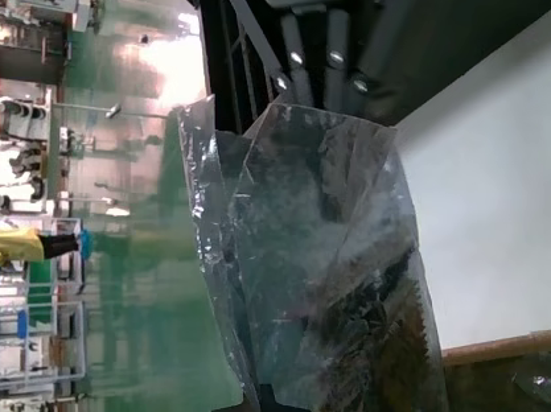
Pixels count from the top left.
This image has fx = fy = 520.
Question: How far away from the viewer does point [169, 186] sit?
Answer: 378.2 centimeters

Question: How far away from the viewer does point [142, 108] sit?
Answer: 442.2 centimeters

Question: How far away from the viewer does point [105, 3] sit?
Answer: 565.0 centimeters

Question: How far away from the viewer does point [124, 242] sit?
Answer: 475.4 centimeters

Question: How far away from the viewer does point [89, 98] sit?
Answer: 624.4 centimeters

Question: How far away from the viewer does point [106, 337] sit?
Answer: 516.3 centimeters

